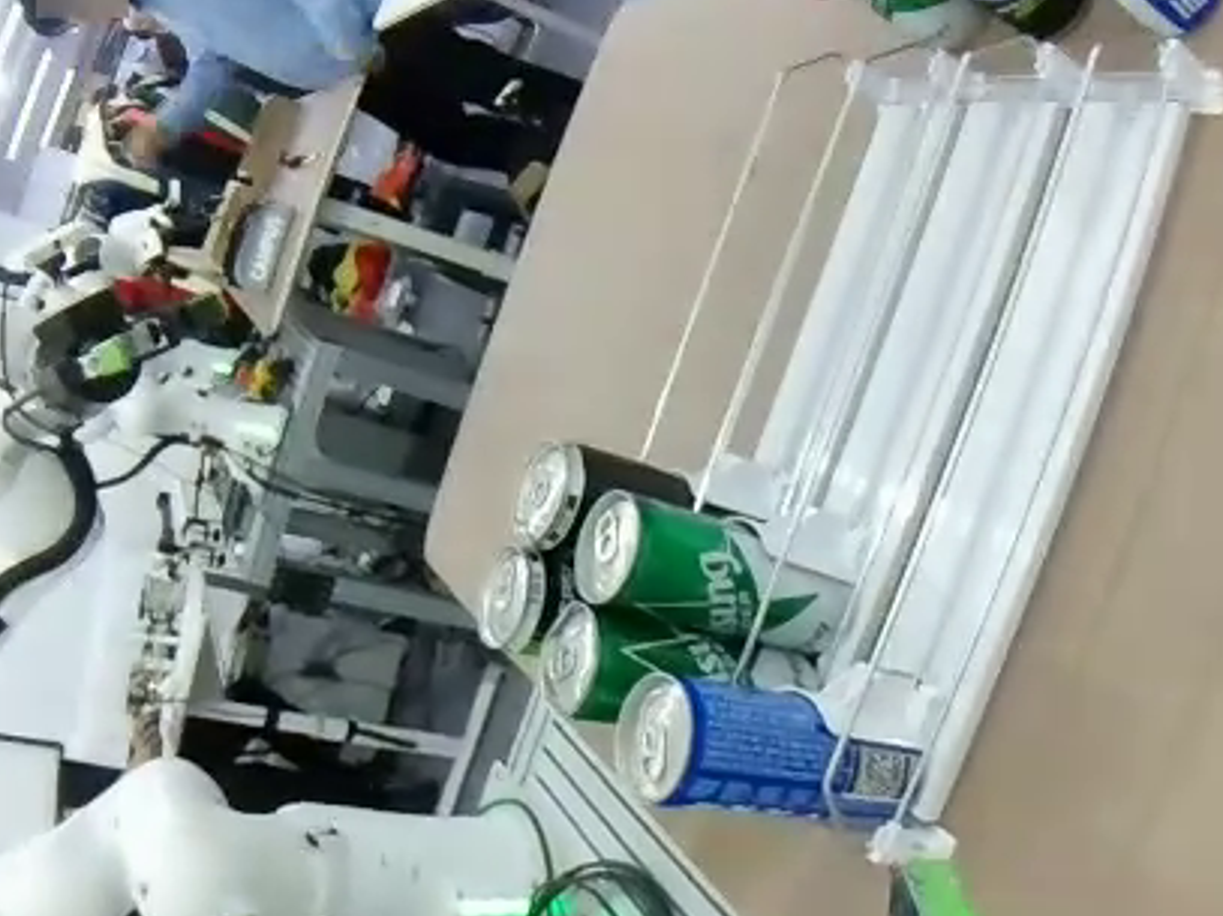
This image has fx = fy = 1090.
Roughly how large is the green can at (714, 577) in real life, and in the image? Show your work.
True span ≈ 13.7 cm
Opposite edges: (578, 538), (843, 614)
Apparent span = sqrt((843 - 578)^2 + (614 - 538)^2) = 276 px
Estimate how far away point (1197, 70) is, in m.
0.39
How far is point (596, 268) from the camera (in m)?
0.88
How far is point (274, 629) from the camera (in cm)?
340.7
